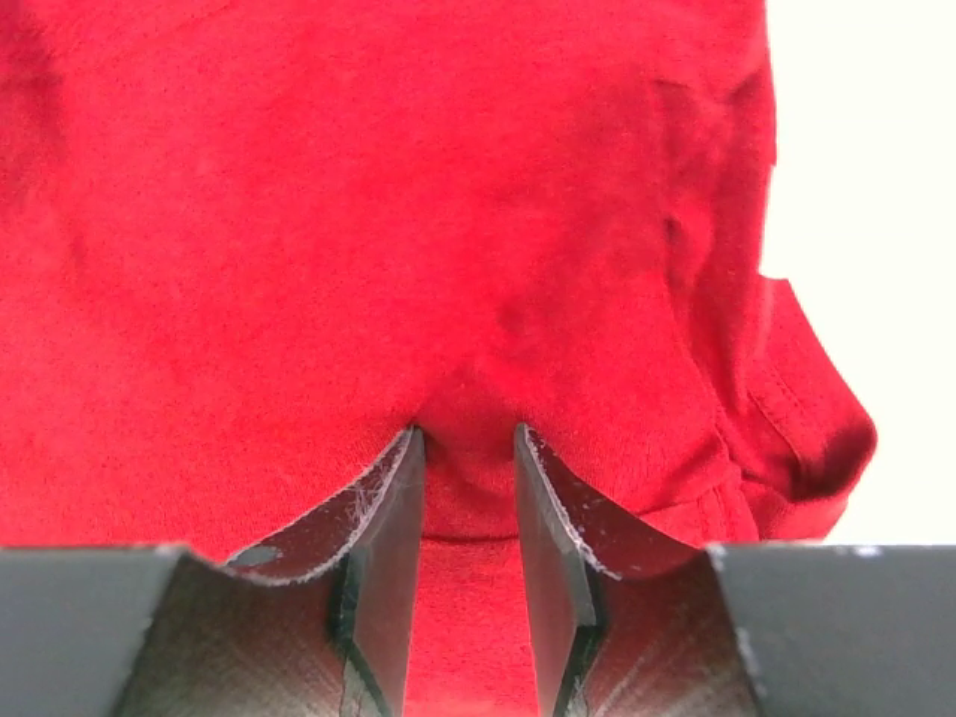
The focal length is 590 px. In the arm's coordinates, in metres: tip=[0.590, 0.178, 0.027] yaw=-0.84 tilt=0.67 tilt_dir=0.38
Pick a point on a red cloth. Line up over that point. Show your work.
Red cloth: at (303, 227)
Spot straight below the gripper: (467, 441)
Offset right in the image ~ -0.036 m
Offset up in the image ~ 0.054 m
Image right, in the arm's axes = (cos(yaw), sin(yaw)) = (cos(-0.84), sin(-0.84)) = (0.667, -0.745)
Image up, in the arm's axes = (-sin(yaw), cos(yaw)) = (0.745, 0.667)
Move = offset right * image right + offset up * image up = -0.036 * (0.667, -0.745) + 0.054 * (0.745, 0.667) = (0.016, 0.063) m
Target = tip + move = (0.590, 0.178) + (0.016, 0.063) = (0.606, 0.241) m
Length of the move = sqrt(0.016**2 + 0.063**2) = 0.065 m
Lined up before the move (within 0.02 m)? 0.065 >= 0.02, so no
